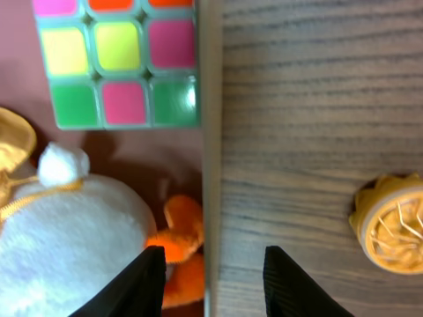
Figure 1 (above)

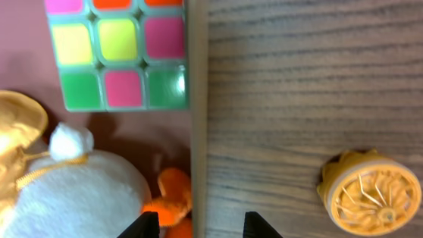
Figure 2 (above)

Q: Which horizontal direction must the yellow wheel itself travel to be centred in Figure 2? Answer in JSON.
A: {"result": "left"}
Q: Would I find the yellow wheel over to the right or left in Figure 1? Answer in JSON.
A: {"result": "right"}
